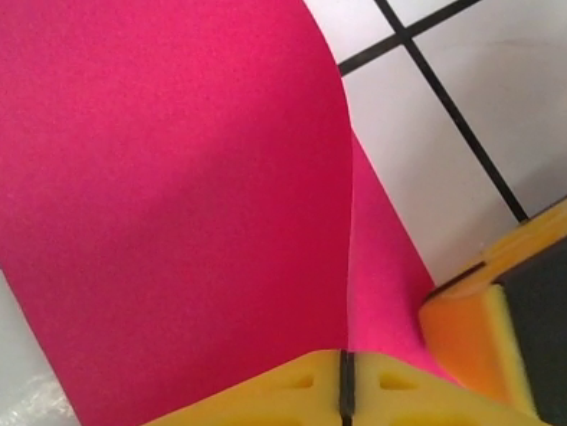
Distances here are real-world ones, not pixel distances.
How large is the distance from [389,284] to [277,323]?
0.106 feet

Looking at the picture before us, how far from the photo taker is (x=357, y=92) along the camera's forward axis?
0.536 feet

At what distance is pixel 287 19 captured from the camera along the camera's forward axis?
0.162 m

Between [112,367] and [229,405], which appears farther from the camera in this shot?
[112,367]

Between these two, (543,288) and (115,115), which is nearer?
(543,288)

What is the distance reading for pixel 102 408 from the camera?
0.137 meters

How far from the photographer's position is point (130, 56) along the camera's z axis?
150 mm

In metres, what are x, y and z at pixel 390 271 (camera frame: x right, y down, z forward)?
(0.030, 0.016, 0.156)

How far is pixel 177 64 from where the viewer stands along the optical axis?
15.3 cm

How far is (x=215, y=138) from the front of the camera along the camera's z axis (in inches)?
5.98

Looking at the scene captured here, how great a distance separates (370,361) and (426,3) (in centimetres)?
12.9

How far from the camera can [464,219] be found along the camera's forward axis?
0.165 m

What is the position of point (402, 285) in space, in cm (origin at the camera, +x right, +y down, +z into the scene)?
(3.3, 2.0, 15.7)

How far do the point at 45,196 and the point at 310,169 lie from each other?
66 millimetres

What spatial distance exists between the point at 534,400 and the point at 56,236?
4.49 inches

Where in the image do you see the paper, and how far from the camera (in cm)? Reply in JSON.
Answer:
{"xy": [143, 114], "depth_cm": 14.9}

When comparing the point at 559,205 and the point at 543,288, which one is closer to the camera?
the point at 543,288

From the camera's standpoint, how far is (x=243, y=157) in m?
0.153
